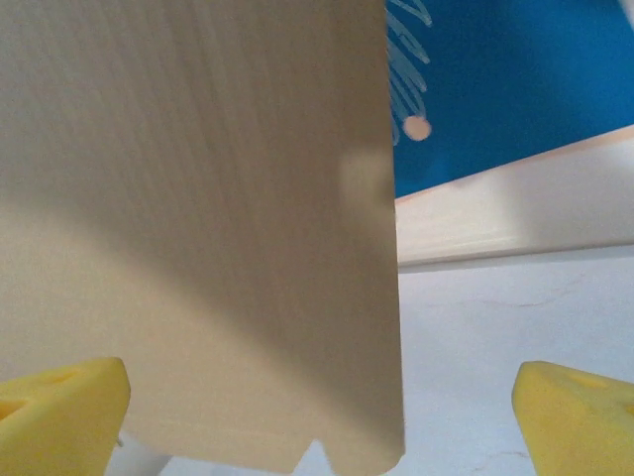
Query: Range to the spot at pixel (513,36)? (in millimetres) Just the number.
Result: 347
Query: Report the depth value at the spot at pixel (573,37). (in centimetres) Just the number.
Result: 32.2
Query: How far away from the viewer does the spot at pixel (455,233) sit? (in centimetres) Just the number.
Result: 58.7
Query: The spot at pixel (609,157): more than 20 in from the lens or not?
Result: No.
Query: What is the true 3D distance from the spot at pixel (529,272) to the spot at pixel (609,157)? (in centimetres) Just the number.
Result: 16.3
